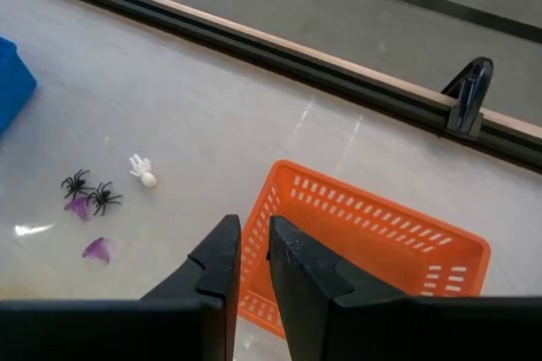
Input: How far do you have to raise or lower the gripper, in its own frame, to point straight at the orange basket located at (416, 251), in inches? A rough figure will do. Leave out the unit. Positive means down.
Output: 4
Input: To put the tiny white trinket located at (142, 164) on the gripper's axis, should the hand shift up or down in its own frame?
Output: down
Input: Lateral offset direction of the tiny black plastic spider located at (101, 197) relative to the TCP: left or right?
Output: left
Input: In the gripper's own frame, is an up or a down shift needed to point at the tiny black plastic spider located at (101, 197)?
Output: down
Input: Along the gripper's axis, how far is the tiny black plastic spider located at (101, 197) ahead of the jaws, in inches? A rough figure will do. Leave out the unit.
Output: 7
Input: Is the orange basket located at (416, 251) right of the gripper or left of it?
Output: right
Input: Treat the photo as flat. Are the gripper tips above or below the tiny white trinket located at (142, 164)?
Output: below
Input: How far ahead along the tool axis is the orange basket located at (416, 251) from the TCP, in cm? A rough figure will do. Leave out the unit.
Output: 13
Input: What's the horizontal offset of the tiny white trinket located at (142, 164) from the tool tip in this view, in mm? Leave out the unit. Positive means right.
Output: -95
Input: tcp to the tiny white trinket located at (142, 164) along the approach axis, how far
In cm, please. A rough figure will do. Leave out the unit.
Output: 20
